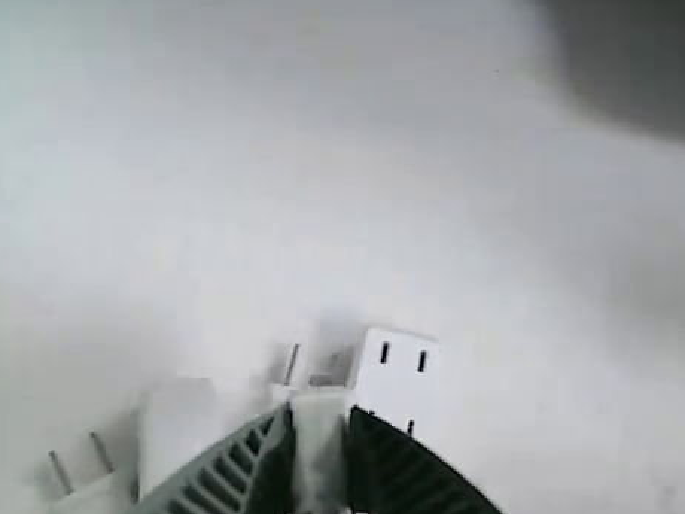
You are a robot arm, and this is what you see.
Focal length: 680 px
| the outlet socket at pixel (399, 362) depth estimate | 19.9 centimeters |
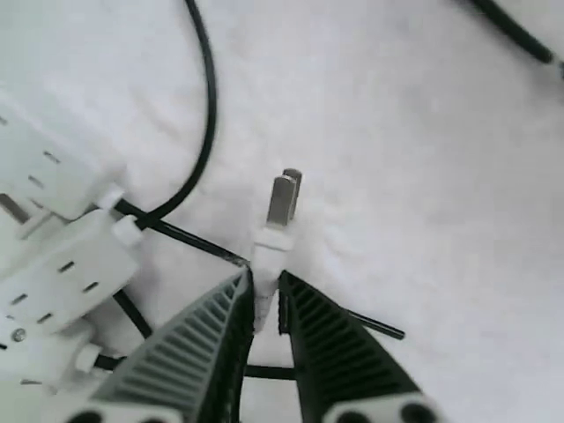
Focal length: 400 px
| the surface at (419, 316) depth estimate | 17.1 centimeters |
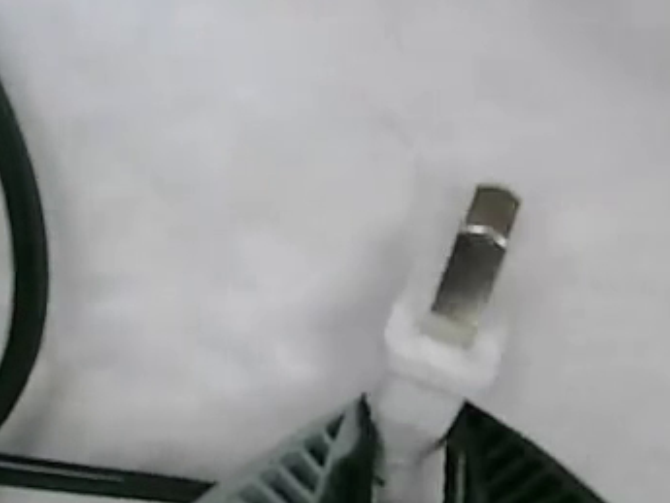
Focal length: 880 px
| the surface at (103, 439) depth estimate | 13.3 centimeters |
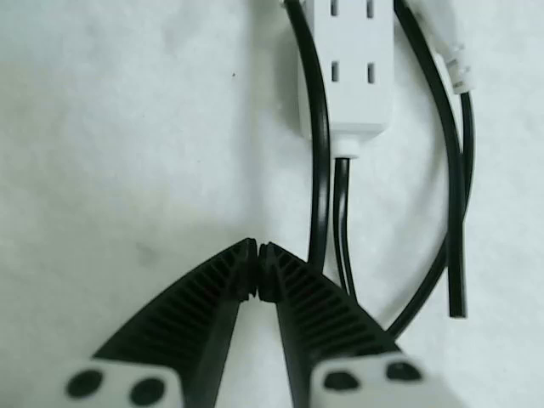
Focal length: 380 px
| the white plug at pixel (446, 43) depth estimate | 12.7 centimeters |
